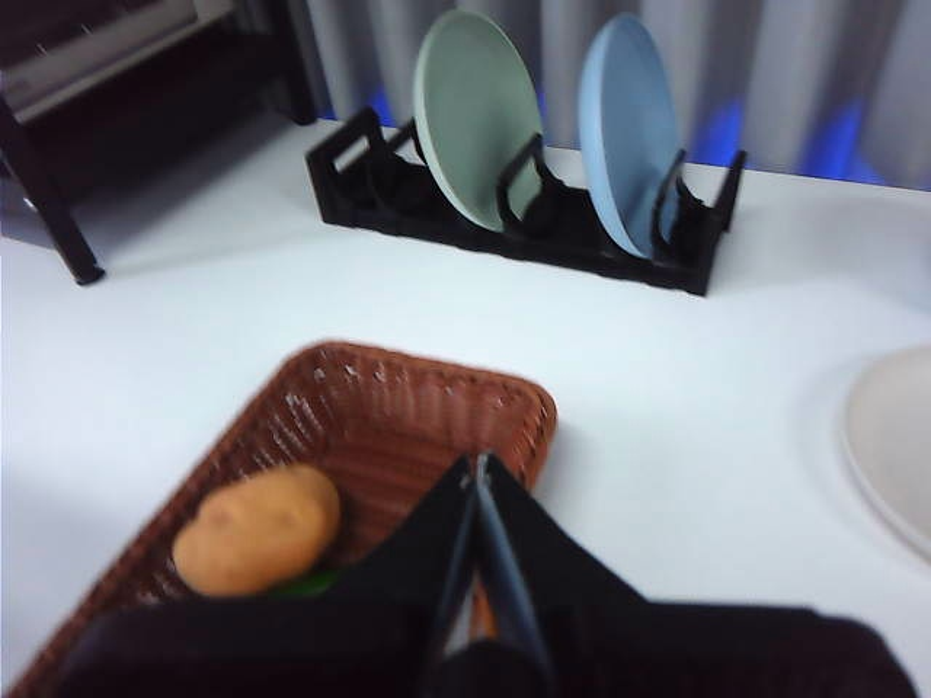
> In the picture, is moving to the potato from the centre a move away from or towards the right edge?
Away from
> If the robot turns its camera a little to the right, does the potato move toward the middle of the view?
No
